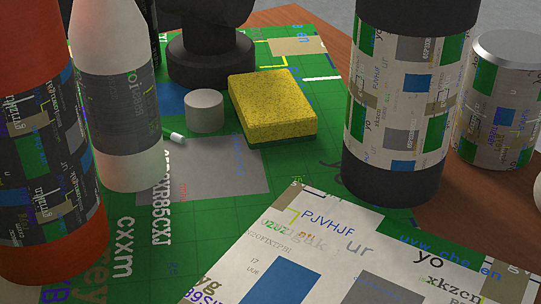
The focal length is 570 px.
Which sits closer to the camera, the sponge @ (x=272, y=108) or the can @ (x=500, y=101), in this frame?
The can.
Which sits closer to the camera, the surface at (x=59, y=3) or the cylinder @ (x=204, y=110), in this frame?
The cylinder @ (x=204, y=110).
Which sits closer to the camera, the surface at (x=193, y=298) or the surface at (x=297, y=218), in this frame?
The surface at (x=193, y=298).
